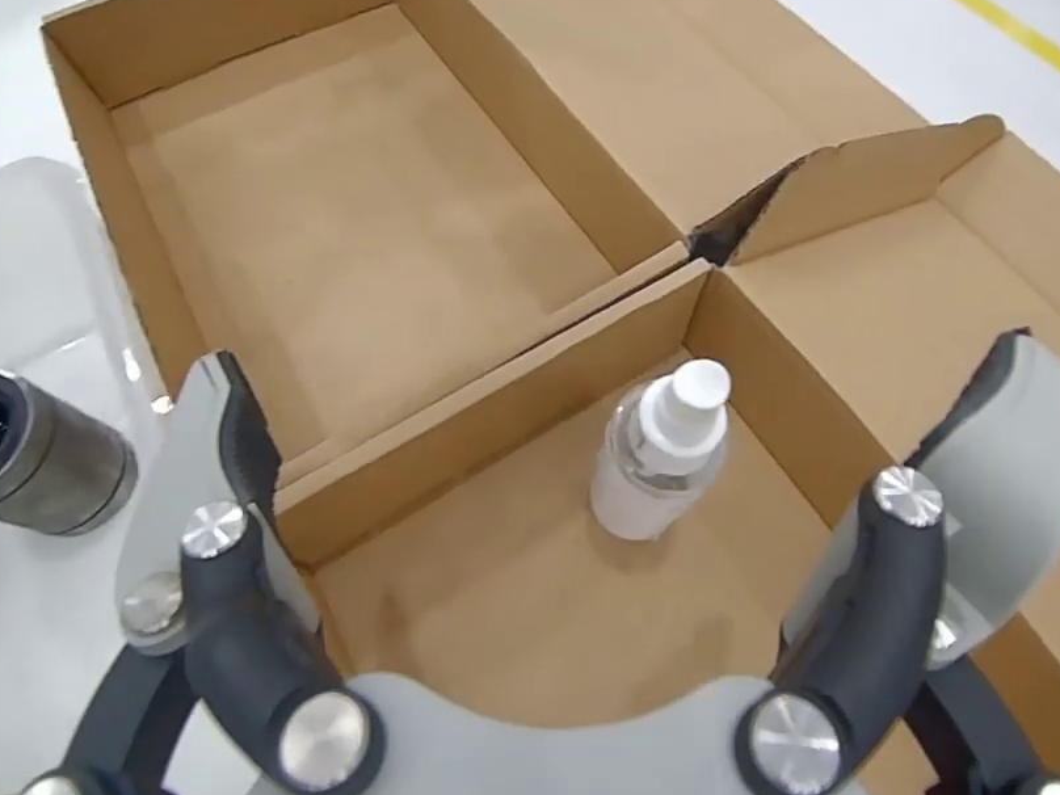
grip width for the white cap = 26mm
